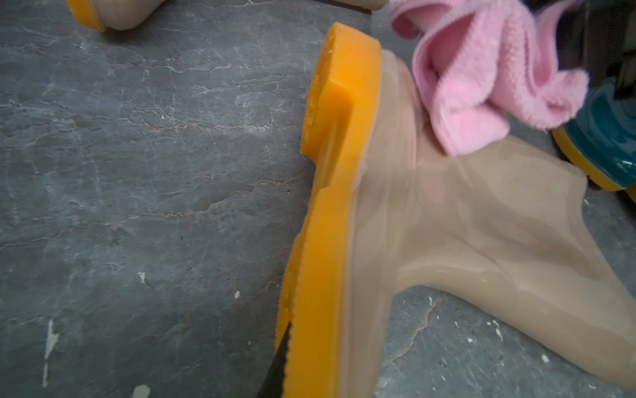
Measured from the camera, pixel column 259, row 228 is 14.4 centimetres away.
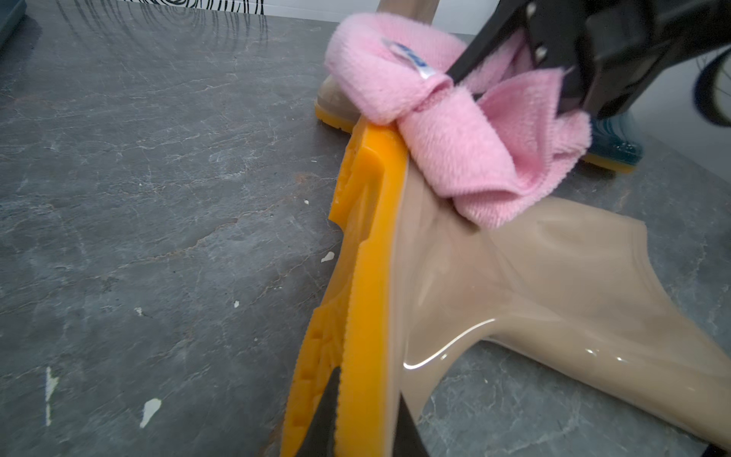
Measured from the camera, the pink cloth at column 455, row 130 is 13.1 centimetres away.
